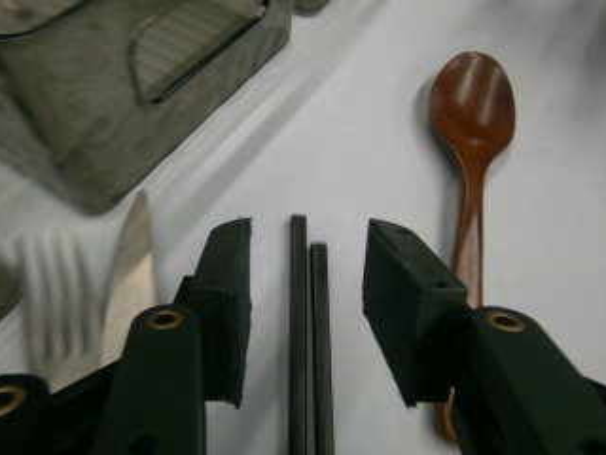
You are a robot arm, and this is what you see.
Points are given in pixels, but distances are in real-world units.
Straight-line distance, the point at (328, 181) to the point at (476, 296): 3 in.
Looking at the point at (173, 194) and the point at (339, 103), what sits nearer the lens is the point at (173, 194).
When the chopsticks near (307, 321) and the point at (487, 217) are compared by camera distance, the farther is the point at (487, 217).
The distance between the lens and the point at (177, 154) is 7 in.
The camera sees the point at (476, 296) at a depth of 6 in.
